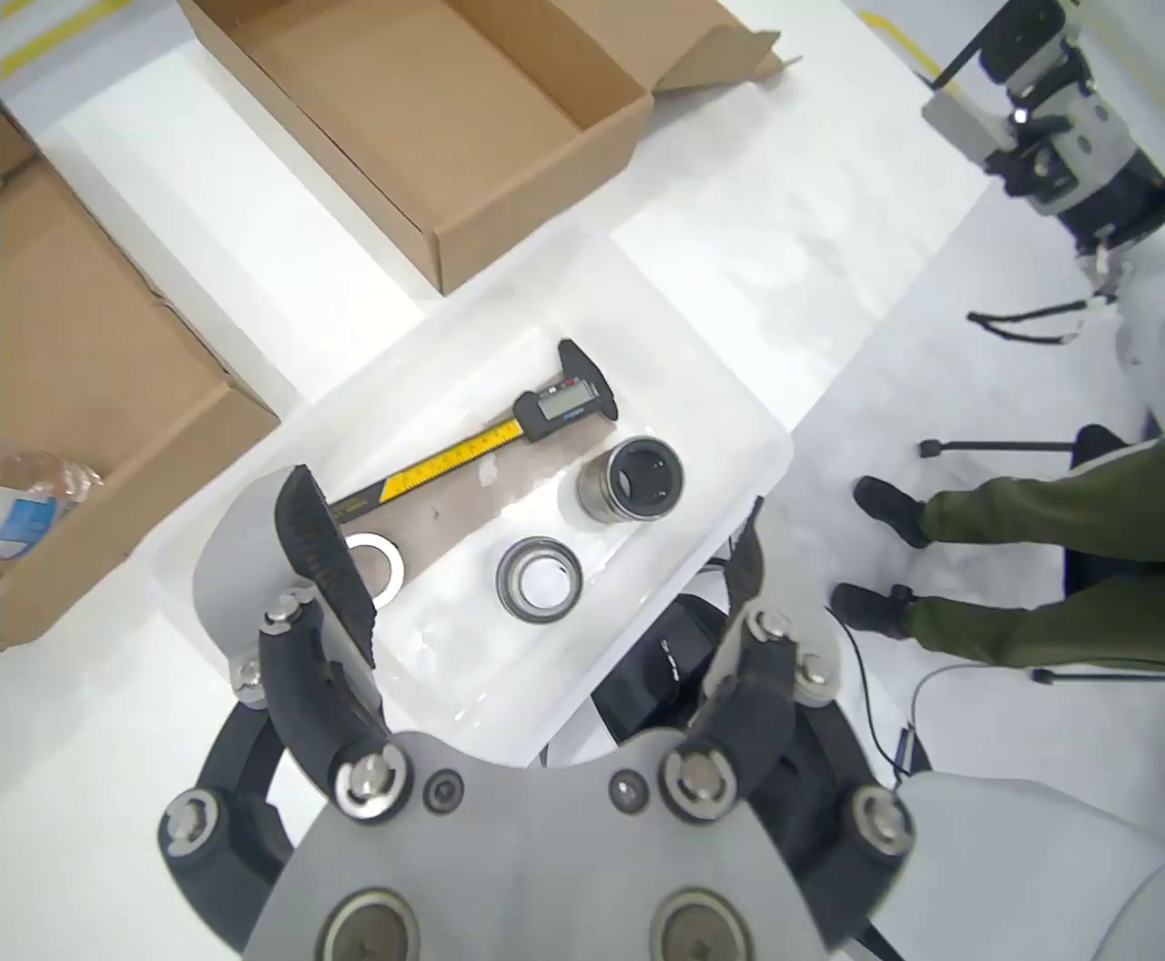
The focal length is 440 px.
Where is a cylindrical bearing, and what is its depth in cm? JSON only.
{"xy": [637, 479], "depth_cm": 29.1}
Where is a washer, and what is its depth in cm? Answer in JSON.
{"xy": [374, 541], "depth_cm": 27.7}
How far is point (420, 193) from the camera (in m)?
0.337
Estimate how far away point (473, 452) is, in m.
0.305
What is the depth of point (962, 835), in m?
0.305
